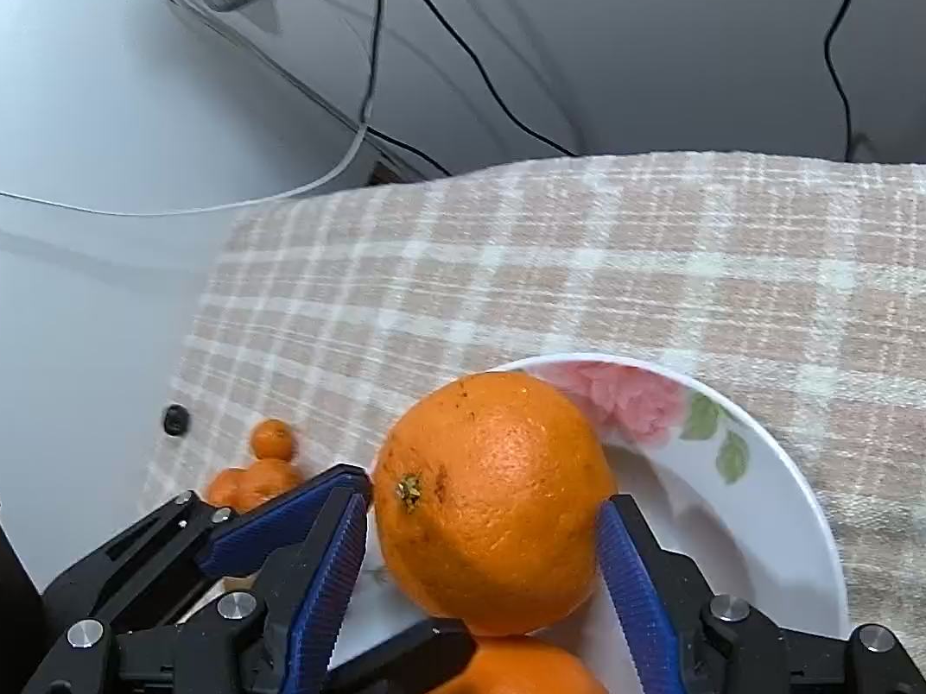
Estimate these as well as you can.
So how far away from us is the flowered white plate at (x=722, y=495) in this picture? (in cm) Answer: approximately 13cm
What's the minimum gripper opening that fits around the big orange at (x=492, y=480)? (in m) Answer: approximately 0.06m
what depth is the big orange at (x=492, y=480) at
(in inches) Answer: approximately 5in
